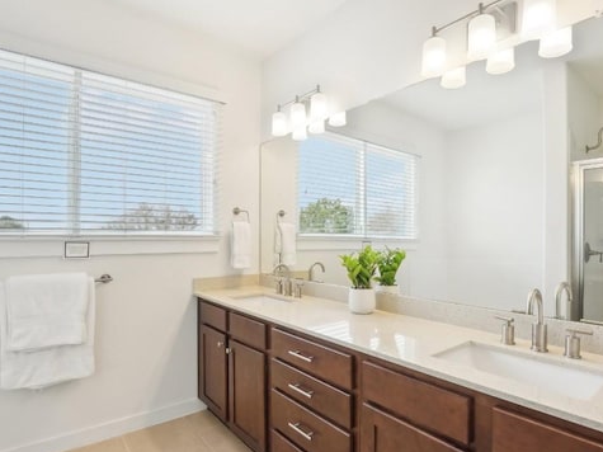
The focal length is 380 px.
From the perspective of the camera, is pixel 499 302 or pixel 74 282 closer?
pixel 499 302

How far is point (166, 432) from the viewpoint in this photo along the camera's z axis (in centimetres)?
237

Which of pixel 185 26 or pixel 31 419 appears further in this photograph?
pixel 185 26

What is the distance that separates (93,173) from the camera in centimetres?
230

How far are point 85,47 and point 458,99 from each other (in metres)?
2.13

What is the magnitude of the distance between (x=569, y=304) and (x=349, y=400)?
2.95 ft

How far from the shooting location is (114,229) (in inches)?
92.9

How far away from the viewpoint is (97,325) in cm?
229

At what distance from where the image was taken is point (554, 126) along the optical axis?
1.47 metres

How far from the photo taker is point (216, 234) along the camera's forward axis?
2753 millimetres

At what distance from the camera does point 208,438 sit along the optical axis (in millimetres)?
2286

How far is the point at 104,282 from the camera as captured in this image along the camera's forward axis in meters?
2.30

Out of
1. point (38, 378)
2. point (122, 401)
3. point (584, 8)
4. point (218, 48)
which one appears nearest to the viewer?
point (584, 8)

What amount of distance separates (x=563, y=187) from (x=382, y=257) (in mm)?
897

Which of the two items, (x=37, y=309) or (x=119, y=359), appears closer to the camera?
(x=37, y=309)

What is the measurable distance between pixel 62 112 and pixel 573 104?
2.52 metres

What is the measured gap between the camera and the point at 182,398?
8.51 ft

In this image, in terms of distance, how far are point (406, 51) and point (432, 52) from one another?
258 millimetres

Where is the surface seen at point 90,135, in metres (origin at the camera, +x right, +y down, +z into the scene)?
(-1.26, -0.54, 2.30)

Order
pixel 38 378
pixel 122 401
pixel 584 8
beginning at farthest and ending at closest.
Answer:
pixel 122 401 → pixel 38 378 → pixel 584 8

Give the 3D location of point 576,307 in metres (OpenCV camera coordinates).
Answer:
(1.02, 0.30, 1.37)

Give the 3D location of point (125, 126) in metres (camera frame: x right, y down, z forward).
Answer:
(-1.12, -0.63, 2.43)

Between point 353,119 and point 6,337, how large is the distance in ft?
7.32
